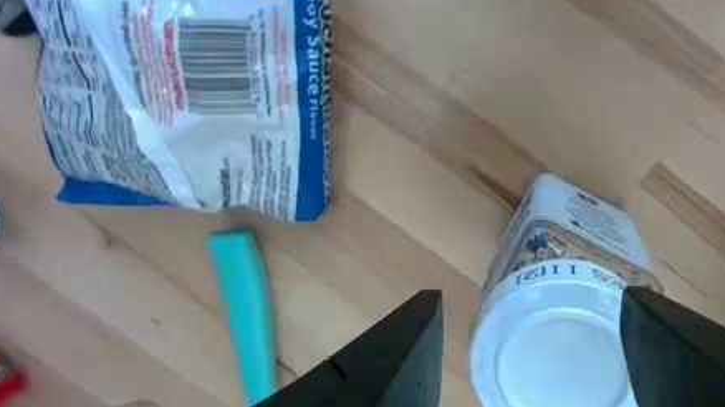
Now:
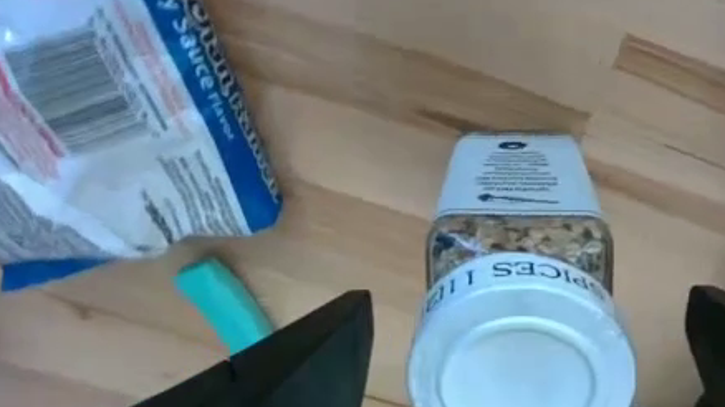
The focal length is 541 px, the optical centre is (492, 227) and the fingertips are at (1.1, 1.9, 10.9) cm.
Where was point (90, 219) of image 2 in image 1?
[175, 165]
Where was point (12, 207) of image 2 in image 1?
[121, 135]
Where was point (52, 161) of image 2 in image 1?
[172, 110]
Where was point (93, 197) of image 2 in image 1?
[188, 149]
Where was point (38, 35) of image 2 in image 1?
[209, 16]
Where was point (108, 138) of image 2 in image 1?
[222, 106]
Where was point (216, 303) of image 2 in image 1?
[235, 270]
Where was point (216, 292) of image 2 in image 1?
[240, 260]
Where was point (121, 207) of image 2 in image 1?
[204, 164]
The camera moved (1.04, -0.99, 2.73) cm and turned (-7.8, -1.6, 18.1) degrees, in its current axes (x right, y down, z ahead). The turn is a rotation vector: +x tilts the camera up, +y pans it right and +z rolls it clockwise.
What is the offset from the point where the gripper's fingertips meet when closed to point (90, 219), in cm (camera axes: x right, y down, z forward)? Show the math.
Same point in image 1: (175, 165)
Lens distortion: small
With the camera's turn undone = (175, 165) rotated by (7.8, 1.6, -18.1) degrees = (176, 192)
Disparity in x = 176 − 90 = 86 px
Pixels from centre = 176 − 492 = -316 px
Depth = (focal length × move right − pixels from centre × move ahead) / disparity = (541 × 1.04 − (-316) × 2.73) / 86 = (562.64 − (-862.68)) / 86 = 1425.32 / 86 = 16.6 cm
Right of the camera ≈ -12.5 cm
Down from the camera ≈ -0.3 cm
From the fingertips = (right, down, depth) − fingertips = (-12.5, -0.3, 16.6) − (1.1, 1.9, 10.9) = (-13.6, -2.2, 5.7) cm
Between the fingers? no
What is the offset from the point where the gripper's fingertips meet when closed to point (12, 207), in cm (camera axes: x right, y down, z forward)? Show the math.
Same point in image 1: (121, 135)
Lens distortion: small
With the camera's turn undone = (121, 135) rotated by (7.8, 1.6, -18.1) degrees = (115, 180)
Disparity in x = 115 − 12 = 103 px
Pixels from centre = 115 − 492 = -377 px
Depth = (focal length × move right − pixels from centre × move ahead) / disparity = (541 × 1.04 − (-377) × 2.73) / 103 = (562.64 − (-1029.21)) / 103 = 1591.85 / 103 = 15.5 cm
Right of the camera ≈ -14.0 cm
Down from the camera ≈ -0.6 cm
From the fingertips = (right, down, depth) − fingertips = (-14.0, -0.6, 15.5) − (1.1, 1.9, 10.9) = (-15.1, -2.5, 4.6) cm
Between the fingers? no
